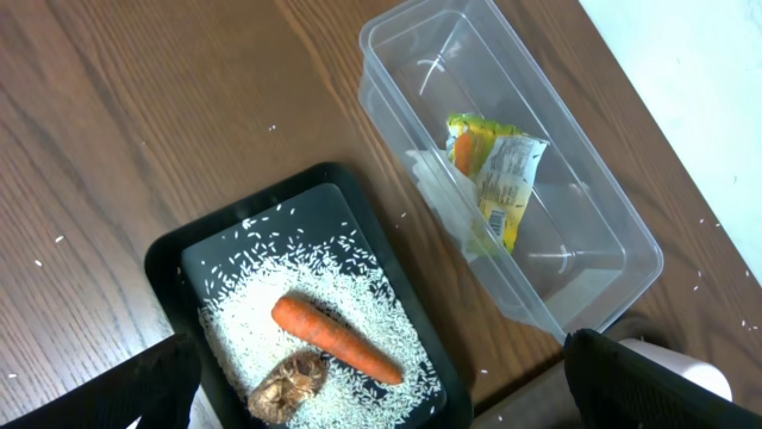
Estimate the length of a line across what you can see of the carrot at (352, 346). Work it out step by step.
Physical size ≈ 13.3 cm
Edges: (275, 305), (402, 374)
Size in pixels = √((402 - 275)² + (374 - 305)²) = 145 px
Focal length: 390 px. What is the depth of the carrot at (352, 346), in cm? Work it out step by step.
Depth = focal length × physical size / size in pixels = 390 × 13.3 / 145 = 35.8 cm
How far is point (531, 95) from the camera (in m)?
0.368
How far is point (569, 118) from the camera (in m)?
0.351
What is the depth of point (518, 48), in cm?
35.6
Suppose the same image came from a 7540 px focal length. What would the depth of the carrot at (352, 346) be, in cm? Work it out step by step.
Depth = focal length × physical size / size in pixels = 7540 × 13.3 / 145 = 691.6 cm
